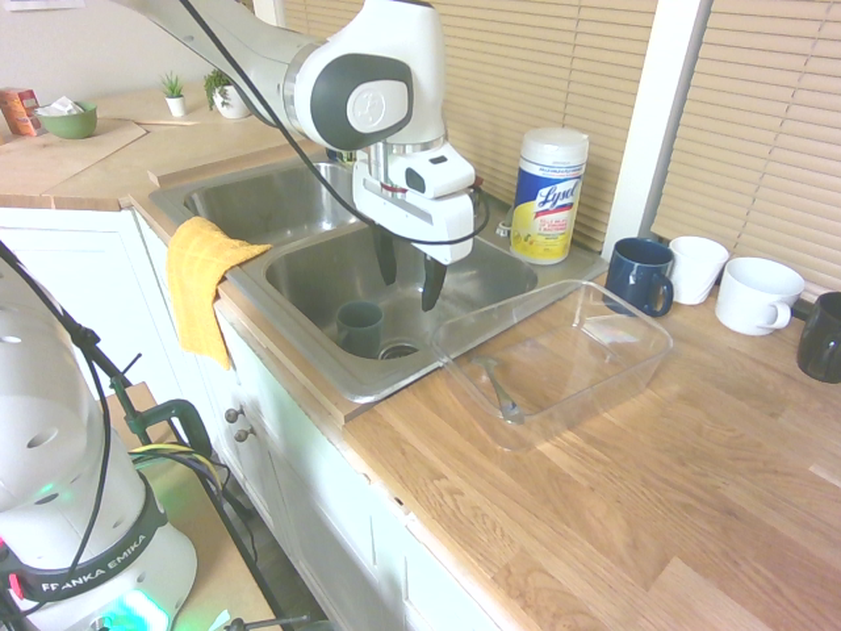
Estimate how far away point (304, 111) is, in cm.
46.6
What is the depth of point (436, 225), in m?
0.568
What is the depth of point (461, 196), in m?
0.558
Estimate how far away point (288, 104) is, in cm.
48.2
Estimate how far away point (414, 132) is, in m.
0.540
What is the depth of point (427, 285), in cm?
64.2
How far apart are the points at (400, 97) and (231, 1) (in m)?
0.172
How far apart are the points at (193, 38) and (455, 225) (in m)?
0.297
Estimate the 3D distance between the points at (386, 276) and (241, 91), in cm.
29.2
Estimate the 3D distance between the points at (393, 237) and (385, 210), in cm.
5.8
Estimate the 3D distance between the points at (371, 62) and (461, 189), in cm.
15.8
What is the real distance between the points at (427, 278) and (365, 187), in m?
0.143
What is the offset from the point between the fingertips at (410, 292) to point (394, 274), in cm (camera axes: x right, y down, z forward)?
-2.2, -2.7, 2.2
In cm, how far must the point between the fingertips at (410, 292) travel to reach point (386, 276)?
4.3
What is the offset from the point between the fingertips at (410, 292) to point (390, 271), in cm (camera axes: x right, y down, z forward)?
-2.8, -3.0, 1.5
